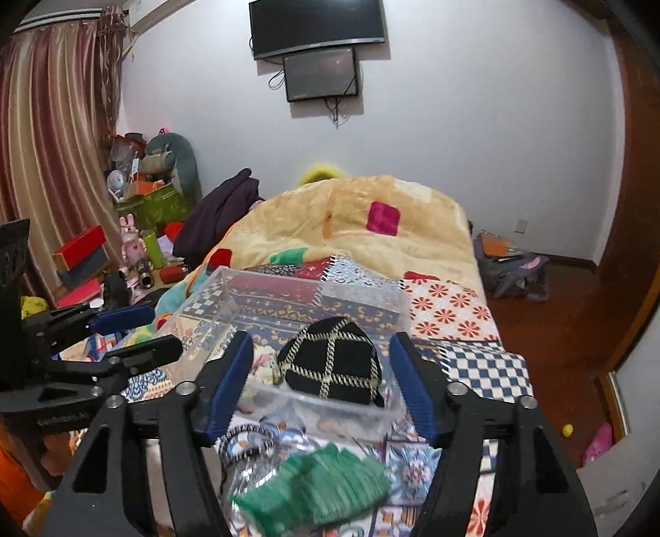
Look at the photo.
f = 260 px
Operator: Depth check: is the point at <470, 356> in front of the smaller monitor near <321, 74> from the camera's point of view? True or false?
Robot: True.
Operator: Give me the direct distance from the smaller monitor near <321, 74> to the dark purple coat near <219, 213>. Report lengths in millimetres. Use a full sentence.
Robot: The vector from the smaller monitor near <321, 74> to the dark purple coat near <219, 213> has a length of 928 millimetres.
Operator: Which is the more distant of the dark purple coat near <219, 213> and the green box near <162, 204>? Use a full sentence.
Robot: Checking the dark purple coat near <219, 213> against the green box near <162, 204>, the farther from the camera turns out to be the green box.
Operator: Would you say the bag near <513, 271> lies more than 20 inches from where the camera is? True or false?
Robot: True.
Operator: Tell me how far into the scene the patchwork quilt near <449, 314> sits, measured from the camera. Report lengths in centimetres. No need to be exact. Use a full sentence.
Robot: From the viewpoint of this photo, the patchwork quilt near <449, 314> is 44 centimetres away.
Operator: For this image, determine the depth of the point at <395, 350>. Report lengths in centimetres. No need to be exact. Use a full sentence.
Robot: In camera coordinates, the point at <395, 350> has a depth of 11 centimetres.
